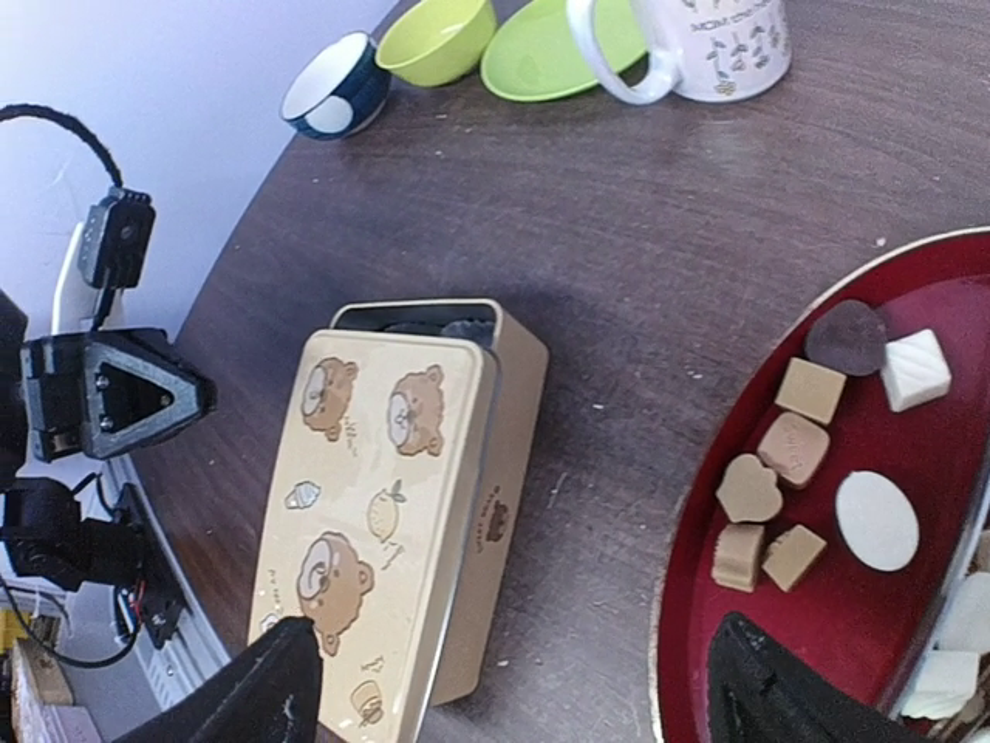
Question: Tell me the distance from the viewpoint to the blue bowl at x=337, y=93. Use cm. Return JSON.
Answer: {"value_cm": 39.2}

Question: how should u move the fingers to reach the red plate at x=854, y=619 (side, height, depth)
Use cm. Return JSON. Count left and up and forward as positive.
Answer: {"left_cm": -13.4, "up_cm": -6.4, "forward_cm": 4.1}

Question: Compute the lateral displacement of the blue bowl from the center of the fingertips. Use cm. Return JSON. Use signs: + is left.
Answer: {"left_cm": 14.4}

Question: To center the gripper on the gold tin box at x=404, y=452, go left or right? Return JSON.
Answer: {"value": "left"}

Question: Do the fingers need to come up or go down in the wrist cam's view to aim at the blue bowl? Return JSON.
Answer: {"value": "up"}

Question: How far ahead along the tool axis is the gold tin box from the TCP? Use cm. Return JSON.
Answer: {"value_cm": 12.0}

